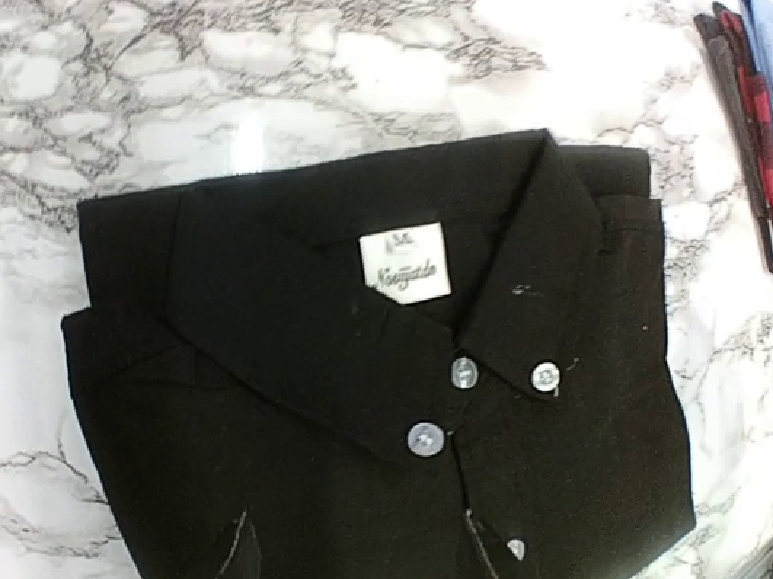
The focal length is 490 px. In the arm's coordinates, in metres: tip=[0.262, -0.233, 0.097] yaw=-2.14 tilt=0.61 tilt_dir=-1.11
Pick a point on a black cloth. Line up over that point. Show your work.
Black cloth: at (251, 387)
Where the gripper would land: (293, 468)
Error right in the picture ≈ -0.013 m
Error up in the picture ≈ 0.028 m
Picture right, in the arm's axes = (cos(yaw), sin(yaw)) = (cos(-2.14), sin(-2.14)) = (-0.539, -0.842)
Picture up, in the arm's axes = (-sin(yaw), cos(yaw)) = (0.842, -0.539)
Move = error right * picture right + error up * picture up = -0.013 * (-0.539, -0.842) + 0.028 * (0.842, -0.539) = (0.031, -0.004) m
Goal = tip + move = (0.262, -0.233) + (0.031, -0.004) = (0.293, -0.237) m
Length of the move = sqrt(0.031^2 + (-0.004)^2) = 0.031 m
Already lined up (within 0.02 m)? 0.031 >= 0.02, so no
